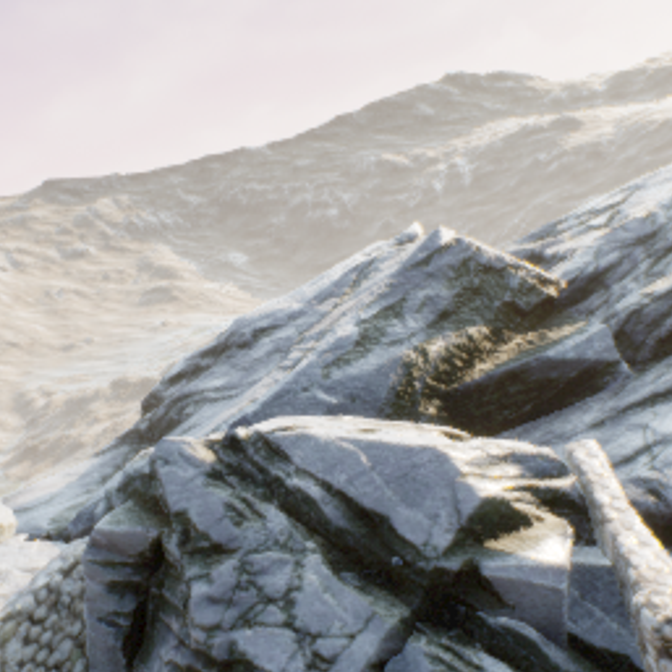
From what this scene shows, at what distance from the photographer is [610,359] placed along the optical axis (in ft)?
52.0

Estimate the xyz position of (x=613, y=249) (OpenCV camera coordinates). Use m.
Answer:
(6.15, -1.92, 19.49)

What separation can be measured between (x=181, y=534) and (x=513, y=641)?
14.3 feet

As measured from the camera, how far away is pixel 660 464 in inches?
496

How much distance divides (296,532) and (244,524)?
718mm

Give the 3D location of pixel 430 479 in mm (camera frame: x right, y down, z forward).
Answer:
(1168, 1870, 10966)

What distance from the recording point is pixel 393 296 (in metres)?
17.0

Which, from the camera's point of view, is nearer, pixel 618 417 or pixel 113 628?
pixel 113 628

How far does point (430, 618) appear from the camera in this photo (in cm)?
1008

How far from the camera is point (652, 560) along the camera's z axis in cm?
883

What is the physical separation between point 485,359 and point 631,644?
315 inches

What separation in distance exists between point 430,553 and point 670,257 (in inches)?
414

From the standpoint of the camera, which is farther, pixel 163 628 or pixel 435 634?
pixel 163 628

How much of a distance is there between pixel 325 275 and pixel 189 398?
4.75 metres

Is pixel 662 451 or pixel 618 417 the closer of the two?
pixel 662 451

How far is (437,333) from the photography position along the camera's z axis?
1647 centimetres

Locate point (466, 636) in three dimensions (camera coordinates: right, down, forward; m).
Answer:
(1.48, 3.51, 9.93)

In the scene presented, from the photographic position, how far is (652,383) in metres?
15.1

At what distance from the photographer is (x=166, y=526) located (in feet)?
37.4

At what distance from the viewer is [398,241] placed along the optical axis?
2027 centimetres

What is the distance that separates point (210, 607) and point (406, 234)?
12277mm

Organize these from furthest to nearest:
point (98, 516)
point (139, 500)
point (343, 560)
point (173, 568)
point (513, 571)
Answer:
point (98, 516)
point (139, 500)
point (173, 568)
point (343, 560)
point (513, 571)

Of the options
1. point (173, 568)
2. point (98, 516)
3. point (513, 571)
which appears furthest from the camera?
point (98, 516)
